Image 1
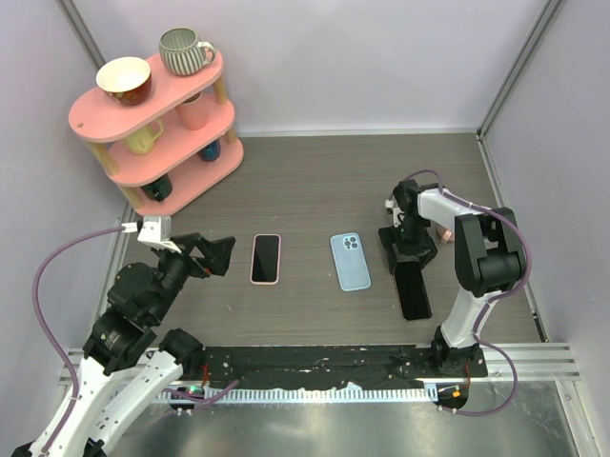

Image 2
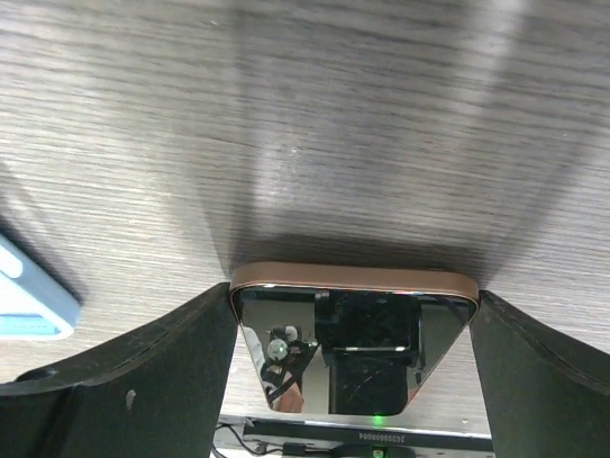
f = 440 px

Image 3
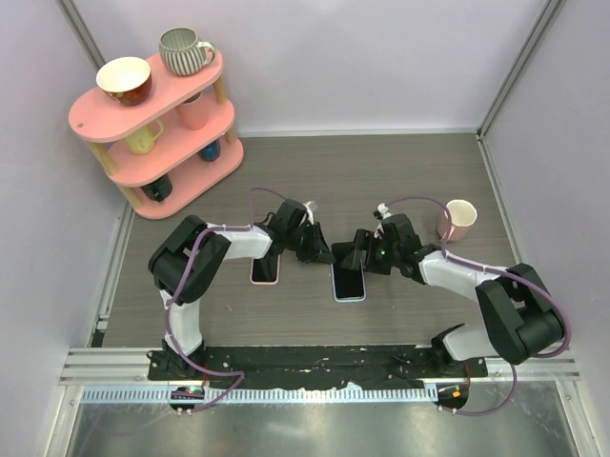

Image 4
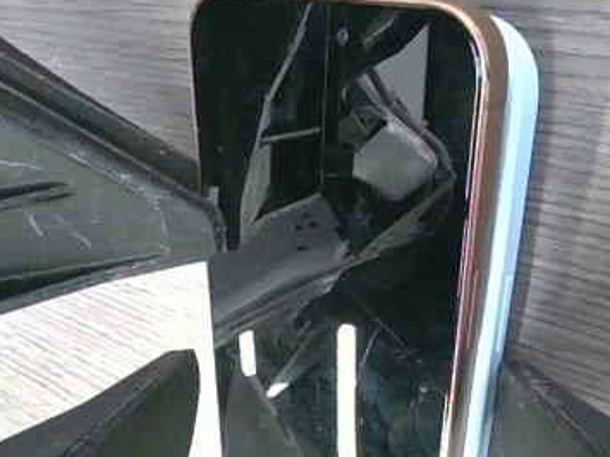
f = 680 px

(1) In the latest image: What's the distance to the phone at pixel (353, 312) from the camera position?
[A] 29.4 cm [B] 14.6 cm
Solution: [B]
